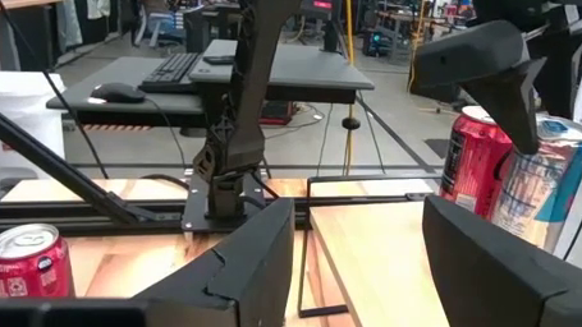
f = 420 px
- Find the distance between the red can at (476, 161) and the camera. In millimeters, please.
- 367 millimeters
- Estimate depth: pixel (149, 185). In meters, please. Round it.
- 0.77 meters
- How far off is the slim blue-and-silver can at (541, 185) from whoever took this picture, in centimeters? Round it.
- 30 centimeters
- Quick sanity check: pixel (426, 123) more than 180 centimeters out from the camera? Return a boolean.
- True
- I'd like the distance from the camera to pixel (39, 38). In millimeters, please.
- 3560 millimeters
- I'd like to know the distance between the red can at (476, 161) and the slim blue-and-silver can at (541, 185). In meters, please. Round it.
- 0.07 meters
